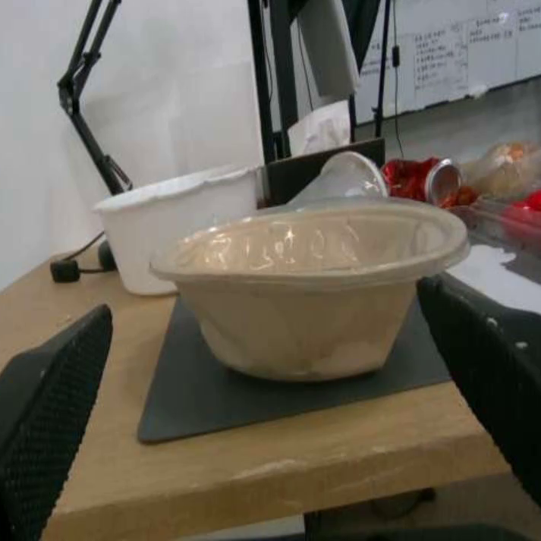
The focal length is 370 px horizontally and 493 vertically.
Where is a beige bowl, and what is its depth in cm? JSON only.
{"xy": [307, 291], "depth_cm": 18.3}
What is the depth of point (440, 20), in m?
2.373
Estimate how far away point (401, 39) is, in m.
2.392
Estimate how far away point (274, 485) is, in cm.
17.8
